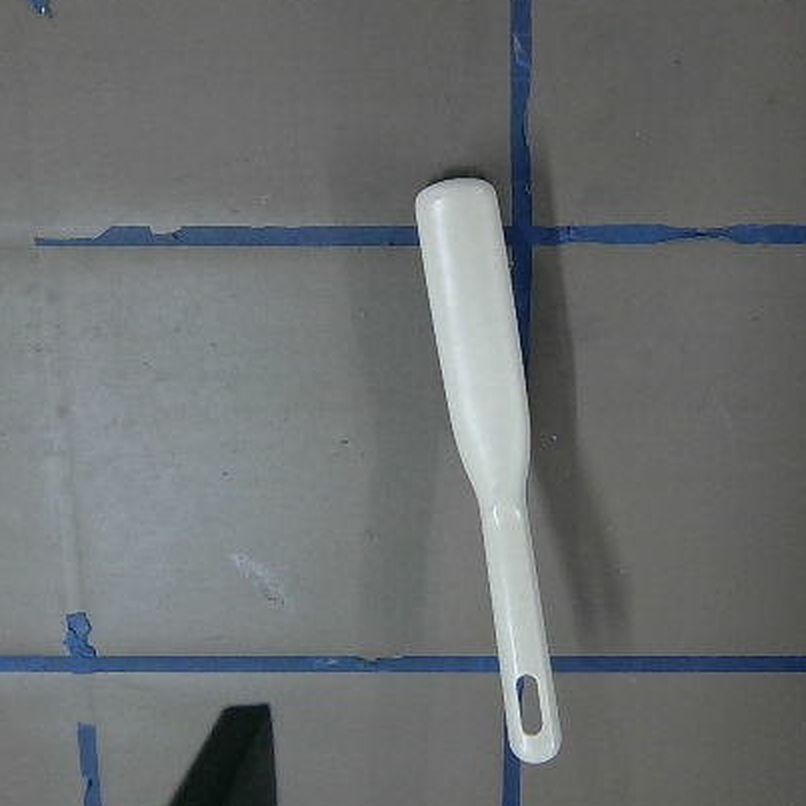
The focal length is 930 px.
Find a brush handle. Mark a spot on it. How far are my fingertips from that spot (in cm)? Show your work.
Where the fingertips would meet: pixel (548, 721), depth ~ 16.0 cm
Brush handle: pixel (461, 225), depth ~ 43.5 cm
Ahead = object depth - fingertip depth = 43.5 - 16.0 = 27.5 cm
Right of the fingertips ~ -2.1 cm
Down from the fingertips ~ -13.3 cm
Total distance = sqrt(ahead**2 + right**2 + down**2) = sqrt(27.5**2 + (-2.1)**2 + (-13.3)**2) = 30.6 cm
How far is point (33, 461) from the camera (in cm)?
50.0
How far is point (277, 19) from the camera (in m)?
0.455
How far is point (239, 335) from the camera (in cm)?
48.7
